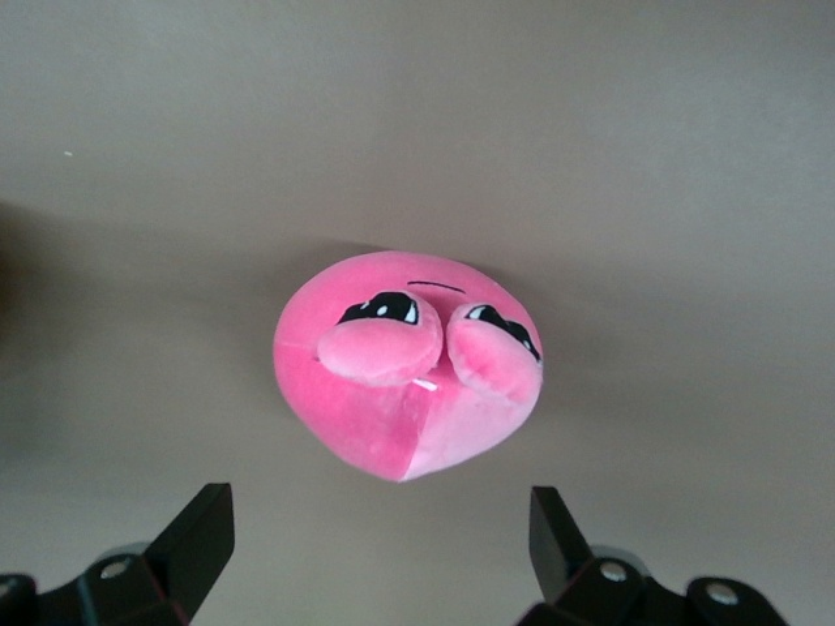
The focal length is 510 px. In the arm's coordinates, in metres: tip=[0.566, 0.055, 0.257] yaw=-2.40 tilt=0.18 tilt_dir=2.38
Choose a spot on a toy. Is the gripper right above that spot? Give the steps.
Toy: at (407, 357)
Going straight down, the gripper lands at: (400, 296)
Offset right in the image ≈ 0.006 m
Offset up in the image ≈ 0.020 m (measured parallel to the ground, though from here the point appears below the landing spot)
Image right, in the arm's axes = (cos(yaw), sin(yaw)) = (cos(-2.40), sin(-2.40)) = (-0.737, -0.675)
Image up, in the arm's axes = (-sin(yaw), cos(yaw)) = (0.675, -0.737)
Move = offset right * image right + offset up * image up = 0.006 * (-0.737, -0.675) + 0.020 * (0.675, -0.737) = (0.009, -0.019) m
Target = tip + move = (0.566, 0.055) + (0.009, -0.019) = (0.575, 0.036) m
Distance to move = sqrt(0.009^2 + (-0.019)^2) = 0.021 m
Lined up (within 0.02 m)? 0.021 >= 0.02, so no
